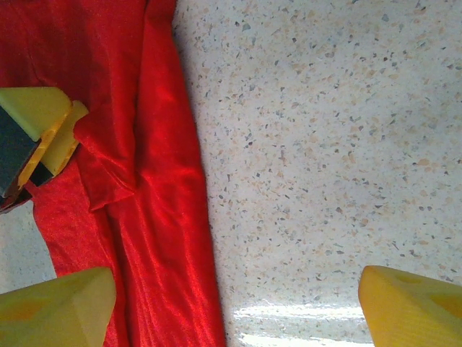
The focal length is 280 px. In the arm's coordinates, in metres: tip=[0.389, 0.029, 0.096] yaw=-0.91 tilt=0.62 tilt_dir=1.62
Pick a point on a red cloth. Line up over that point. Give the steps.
Red cloth: pixel (124, 209)
Spot straight below the gripper: (308, 219)
Gap right in the image ≈ -0.142 m
Gap up in the image ≈ -0.006 m (as if seen from straight overhead; perspective puts the point's pixel above the landing spot)
Image right, in the arm's axes = (cos(yaw), sin(yaw)) = (cos(-0.91), sin(-0.91)) = (0.614, -0.790)
Image up, in the arm's axes = (-sin(yaw), cos(yaw)) = (0.790, 0.614)
Move = gap right × image right + gap up × image up = -0.142 × (0.614, -0.790) + (-0.006) × (0.790, 0.614) = (-0.092, 0.108) m
New position = tip + move = (0.389, 0.029) + (-0.092, 0.108) = (0.297, 0.137) m
Distance to move = √((-0.092)² + 0.108²) = 0.142 m
Lined up already (within 0.02 m)? 0.142 ≥ 0.02, so no
